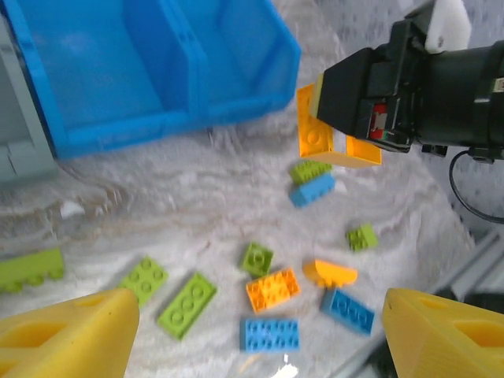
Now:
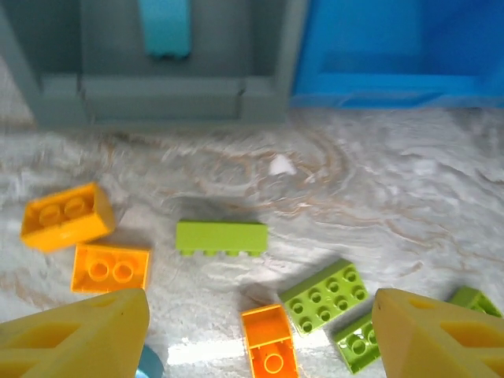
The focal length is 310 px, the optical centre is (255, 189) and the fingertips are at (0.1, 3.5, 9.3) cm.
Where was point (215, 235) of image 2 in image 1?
[10, 268]
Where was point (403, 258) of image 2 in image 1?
[195, 243]
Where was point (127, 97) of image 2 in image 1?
out of view
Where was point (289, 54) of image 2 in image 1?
[35, 123]
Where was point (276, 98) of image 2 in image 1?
[42, 154]
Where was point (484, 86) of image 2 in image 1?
[190, 113]
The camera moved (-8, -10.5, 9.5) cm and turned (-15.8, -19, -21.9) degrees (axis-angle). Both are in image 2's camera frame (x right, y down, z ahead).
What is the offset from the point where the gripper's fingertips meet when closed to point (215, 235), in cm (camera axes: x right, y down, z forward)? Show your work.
Same point in image 1: (10, 268)
Lens distortion: small
With the camera's turn undone = (10, 268) rotated by (15.8, 19, 21.9) degrees = (150, 113)
Parallax in y = 113 - 235 = -122 px
Pixels from centre = 113 - 189 = -76 px
Depth = (focal length * move down - pixels from centre * move ahead) / parallax = (310 * (-10.5) - (-76) * 9.5) / (-122) = (-3255 - (-722)) / (-122) = -2533 / (-122) = 20.8 cm
Right of the camera = (x - centre x) * depth / focal length = (215 - 255) * 20.8 / 310 = -2.7 cm
Down from the camera = (y - centre y) * depth / focal length = (235 - 189) * 20.8 / 310 = 3.1 cm
From the fingertips = (right, down, depth) - fingertips = (-2.7, 3.1, 20.8) - (0.1, 3.5, 9.3) = (-2.8, -0.4, 11.5) cm
Would closing now pinch that exact spot? no
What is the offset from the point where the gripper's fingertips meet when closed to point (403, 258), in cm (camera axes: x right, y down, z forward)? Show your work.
Same point in image 1: (195, 243)
Lens distortion: small
With the camera's turn undone = (195, 243) rotated by (15.8, 19, 21.9) degrees = (298, 152)
Parallax in y = 152 - 258 = -106 px
Pixels from centre = 152 - 189 = -37 px
Depth = (focal length * move down - pixels from centre * move ahead) / parallax = (310 * (-10.5) - (-37) * 9.5) / (-106) = (-3255 - (-351.5)) / (-106) = -2903.5 / (-106) = 27.4 cm
Right of the camera = (x - centre x) * depth / focal length = (403 - 255) * 27.4 / 310 = 13.1 cm
Down from the camera = (y - centre y) * depth / focal length = (258 - 189) * 27.4 / 310 = 6.1 cm
From the fingertips = (right, down, depth) - fingertips = (13.1, 6.1, 27.4) - (0.1, 3.5, 9.3) = (13.0, 2.6, 18.1) cm
Would closing now pinch that exact spot? no
